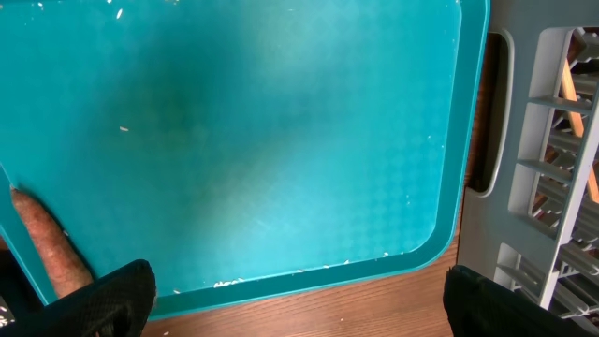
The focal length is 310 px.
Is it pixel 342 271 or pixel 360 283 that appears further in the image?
pixel 360 283

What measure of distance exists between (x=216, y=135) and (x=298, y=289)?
18.5cm

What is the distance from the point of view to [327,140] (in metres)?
0.274

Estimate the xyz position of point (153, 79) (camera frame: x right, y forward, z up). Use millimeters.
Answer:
(-112, 231, 69)

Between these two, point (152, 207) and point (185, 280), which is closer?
point (152, 207)

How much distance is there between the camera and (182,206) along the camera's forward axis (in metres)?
0.277

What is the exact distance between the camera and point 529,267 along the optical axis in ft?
0.894

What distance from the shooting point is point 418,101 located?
0.273 meters

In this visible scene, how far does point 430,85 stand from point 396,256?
7.45 inches

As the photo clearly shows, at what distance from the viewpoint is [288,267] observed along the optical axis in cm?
32.7

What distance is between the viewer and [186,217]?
0.926ft

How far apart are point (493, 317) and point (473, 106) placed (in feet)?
0.788

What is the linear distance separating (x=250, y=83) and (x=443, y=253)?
29.5 cm

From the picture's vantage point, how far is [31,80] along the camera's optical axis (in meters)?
0.217

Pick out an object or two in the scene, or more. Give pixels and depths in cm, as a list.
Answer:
- teal tray (262, 131): 26.1 cm

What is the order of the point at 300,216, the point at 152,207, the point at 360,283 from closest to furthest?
the point at 152,207 < the point at 300,216 < the point at 360,283

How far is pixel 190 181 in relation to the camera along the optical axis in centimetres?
26.8

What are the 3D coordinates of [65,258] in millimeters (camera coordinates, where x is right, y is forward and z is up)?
(-203, 260, -77)
